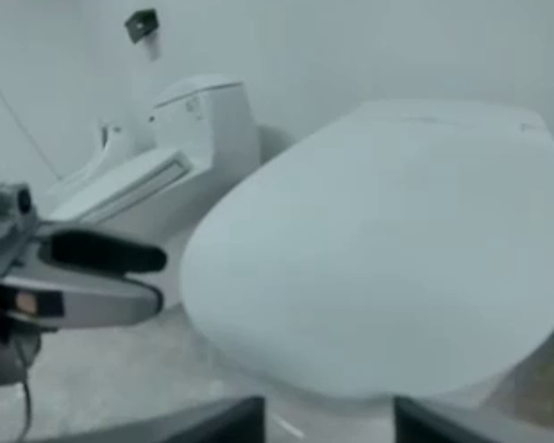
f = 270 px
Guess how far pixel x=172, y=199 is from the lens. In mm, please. 803 mm from the camera.
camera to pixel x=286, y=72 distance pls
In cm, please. Its depth is about 93.0 cm.
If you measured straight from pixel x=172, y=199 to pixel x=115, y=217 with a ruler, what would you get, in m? They're about 0.172 m apart.
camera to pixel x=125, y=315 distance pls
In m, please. Close to 0.153 m.
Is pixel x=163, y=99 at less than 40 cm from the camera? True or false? False
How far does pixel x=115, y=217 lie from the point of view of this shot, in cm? Roughly 69.3 cm.
